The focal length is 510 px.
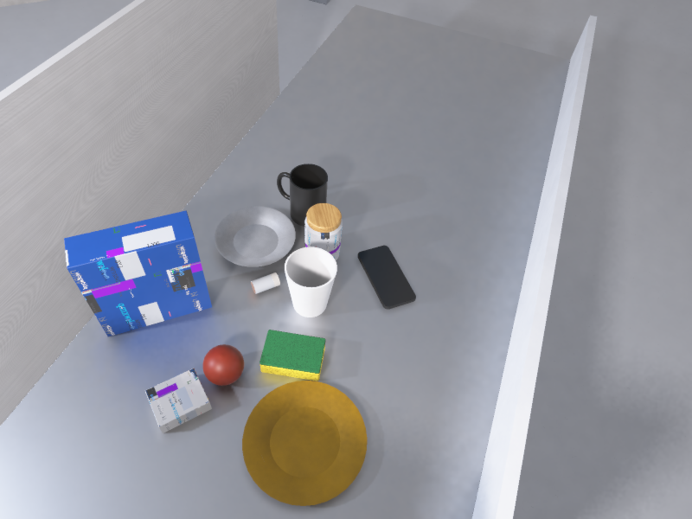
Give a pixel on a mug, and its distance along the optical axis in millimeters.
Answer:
(304,196), 1016 millimeters

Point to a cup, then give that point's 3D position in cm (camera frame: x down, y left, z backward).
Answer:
(310, 274), at (2.8, 6.7, -95.3)

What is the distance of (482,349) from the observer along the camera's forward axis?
933 millimetres

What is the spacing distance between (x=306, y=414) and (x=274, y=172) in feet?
1.914

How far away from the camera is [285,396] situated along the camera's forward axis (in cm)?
83.9

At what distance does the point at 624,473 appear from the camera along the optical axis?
5.143 feet

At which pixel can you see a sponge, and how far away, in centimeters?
(292,355), 86.0 centimeters

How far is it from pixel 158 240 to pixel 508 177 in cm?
82.8

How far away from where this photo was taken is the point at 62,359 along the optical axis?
0.864 metres

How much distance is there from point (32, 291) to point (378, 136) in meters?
0.901

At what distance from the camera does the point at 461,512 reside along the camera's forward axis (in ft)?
2.491

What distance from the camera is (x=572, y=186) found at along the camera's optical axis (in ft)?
7.757

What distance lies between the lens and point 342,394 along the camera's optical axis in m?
0.844

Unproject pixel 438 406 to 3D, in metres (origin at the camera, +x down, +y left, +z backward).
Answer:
(0.248, -0.157, -0.859)

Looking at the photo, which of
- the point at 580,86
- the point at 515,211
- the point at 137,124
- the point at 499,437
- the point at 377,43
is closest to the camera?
the point at 499,437

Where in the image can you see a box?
(139, 272)

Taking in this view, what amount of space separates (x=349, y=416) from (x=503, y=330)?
34.3 cm

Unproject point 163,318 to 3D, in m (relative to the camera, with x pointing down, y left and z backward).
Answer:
(0.107, 0.327, -0.917)

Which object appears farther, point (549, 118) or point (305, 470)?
point (549, 118)

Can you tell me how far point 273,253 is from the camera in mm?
1025

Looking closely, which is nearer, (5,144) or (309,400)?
(309,400)
